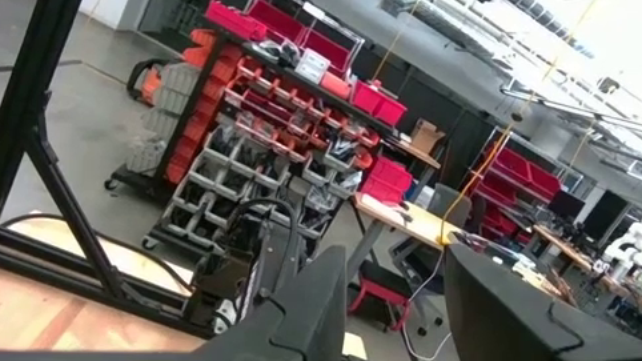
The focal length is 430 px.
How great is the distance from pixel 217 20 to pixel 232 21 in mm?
84

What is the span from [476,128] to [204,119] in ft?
11.804

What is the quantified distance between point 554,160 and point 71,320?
555.5cm

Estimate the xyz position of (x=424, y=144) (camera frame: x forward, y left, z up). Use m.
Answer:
(5.209, -1.263, 0.437)

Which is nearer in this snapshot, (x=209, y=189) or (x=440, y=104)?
(x=209, y=189)

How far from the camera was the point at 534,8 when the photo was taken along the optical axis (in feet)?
14.699

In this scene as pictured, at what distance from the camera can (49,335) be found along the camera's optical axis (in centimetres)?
64.0

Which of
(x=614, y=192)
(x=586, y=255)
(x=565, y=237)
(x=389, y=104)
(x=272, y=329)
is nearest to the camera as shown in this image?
(x=272, y=329)

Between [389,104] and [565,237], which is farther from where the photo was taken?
[565,237]

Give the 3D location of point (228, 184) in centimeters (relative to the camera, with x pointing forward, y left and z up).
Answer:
(237.7, 49.4, -2.2)

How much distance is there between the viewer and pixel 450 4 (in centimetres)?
491.7

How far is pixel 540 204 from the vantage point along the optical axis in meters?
4.985

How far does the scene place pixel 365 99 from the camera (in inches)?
90.43

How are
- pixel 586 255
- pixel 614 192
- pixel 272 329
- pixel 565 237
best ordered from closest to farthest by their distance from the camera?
pixel 272 329
pixel 586 255
pixel 565 237
pixel 614 192

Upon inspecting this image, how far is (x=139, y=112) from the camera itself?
4252 millimetres

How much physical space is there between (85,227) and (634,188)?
6012mm

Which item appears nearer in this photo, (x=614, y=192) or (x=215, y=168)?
(x=215, y=168)

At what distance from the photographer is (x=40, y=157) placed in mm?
659

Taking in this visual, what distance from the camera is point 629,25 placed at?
4.041 meters

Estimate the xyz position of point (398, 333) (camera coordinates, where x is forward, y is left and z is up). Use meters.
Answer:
(2.876, -0.530, -1.037)

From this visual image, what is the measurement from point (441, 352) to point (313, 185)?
158.7 centimetres

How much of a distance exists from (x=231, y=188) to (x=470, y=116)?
145.39 inches

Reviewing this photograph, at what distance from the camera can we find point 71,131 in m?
3.220
